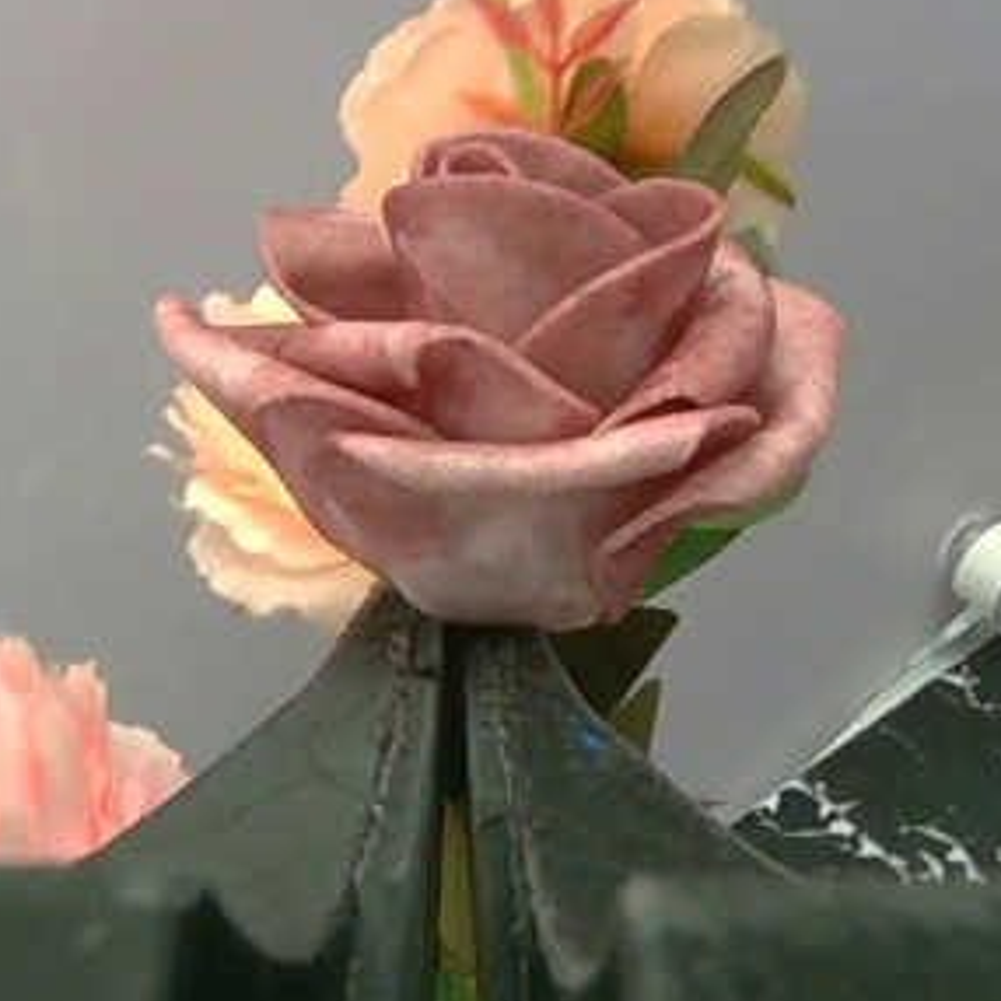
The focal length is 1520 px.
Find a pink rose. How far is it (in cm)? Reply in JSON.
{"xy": [540, 386], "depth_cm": 11.3}
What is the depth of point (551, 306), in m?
0.13
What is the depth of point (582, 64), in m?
0.22
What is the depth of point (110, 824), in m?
0.16
